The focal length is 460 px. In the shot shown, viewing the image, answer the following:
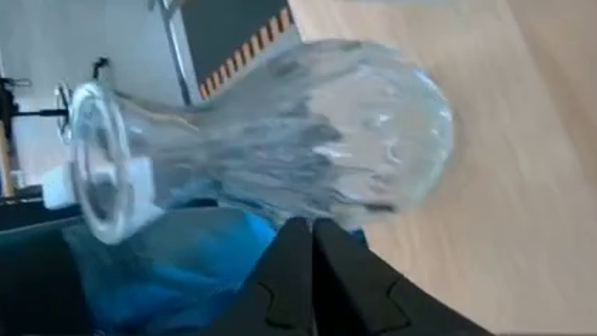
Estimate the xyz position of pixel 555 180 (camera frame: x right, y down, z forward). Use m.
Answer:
(0.073, 0.004, 0.136)

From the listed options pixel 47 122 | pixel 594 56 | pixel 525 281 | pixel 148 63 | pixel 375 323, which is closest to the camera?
pixel 375 323

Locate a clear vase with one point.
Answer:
(281,155)

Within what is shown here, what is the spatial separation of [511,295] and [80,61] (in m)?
3.65

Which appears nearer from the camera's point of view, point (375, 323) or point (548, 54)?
point (375, 323)

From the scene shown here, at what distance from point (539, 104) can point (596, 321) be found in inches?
2.44

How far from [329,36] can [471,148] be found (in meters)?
0.08

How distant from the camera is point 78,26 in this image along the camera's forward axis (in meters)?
3.22

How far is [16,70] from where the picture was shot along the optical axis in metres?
3.28

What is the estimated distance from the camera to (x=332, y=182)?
154 millimetres

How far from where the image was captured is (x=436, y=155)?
0.515 feet

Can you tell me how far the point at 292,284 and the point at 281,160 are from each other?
0.08m

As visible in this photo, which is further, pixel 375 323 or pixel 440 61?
pixel 440 61

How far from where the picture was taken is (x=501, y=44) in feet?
0.47

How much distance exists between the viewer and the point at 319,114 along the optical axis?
0.15 m

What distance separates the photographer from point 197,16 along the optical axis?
2.06 metres

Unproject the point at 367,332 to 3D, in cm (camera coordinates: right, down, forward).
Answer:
(0.9, 2.2, 6.2)

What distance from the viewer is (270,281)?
7.3 cm
